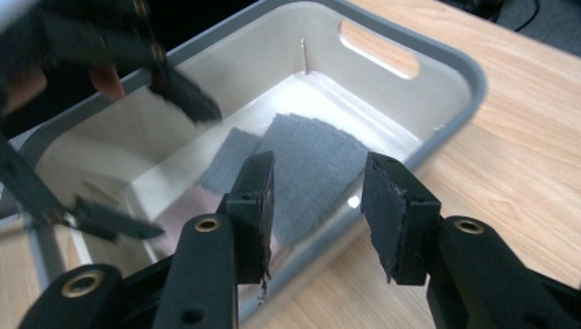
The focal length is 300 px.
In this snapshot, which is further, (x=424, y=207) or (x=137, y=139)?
(x=137, y=139)

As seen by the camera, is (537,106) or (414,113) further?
(537,106)

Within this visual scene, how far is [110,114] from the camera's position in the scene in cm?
22.6

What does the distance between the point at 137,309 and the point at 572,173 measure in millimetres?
299

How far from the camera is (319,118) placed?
285 mm

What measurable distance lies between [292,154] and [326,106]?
0.253ft

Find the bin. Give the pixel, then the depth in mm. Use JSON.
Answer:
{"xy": [439, 52], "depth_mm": 195}

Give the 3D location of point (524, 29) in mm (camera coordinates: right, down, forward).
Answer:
(944, -546, 1187)

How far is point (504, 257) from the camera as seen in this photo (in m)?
0.060

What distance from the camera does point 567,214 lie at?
210mm

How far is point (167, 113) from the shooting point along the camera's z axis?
0.838 ft

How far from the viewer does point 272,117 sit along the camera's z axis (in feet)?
0.962

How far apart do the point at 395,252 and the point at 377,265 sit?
0.142 m

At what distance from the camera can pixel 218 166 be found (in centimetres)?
23.6

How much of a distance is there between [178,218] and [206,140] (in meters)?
0.095

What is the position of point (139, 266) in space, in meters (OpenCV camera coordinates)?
(-0.113, 0.076, 0.222)

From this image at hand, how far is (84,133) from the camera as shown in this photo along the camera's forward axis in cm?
22.2

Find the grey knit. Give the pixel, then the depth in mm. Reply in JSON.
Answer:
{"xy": [308, 170], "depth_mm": 233}

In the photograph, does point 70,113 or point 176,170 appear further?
point 176,170
